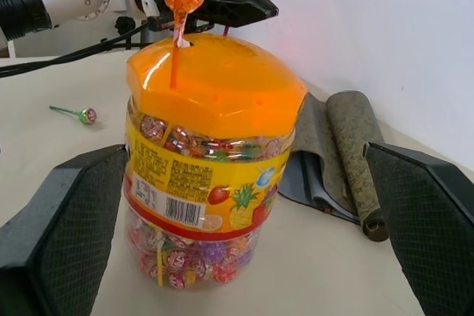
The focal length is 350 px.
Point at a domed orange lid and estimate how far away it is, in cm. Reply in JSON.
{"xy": [235, 91], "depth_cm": 23.7}
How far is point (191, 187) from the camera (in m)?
0.252
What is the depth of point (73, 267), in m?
0.066
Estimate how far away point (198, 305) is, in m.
0.309
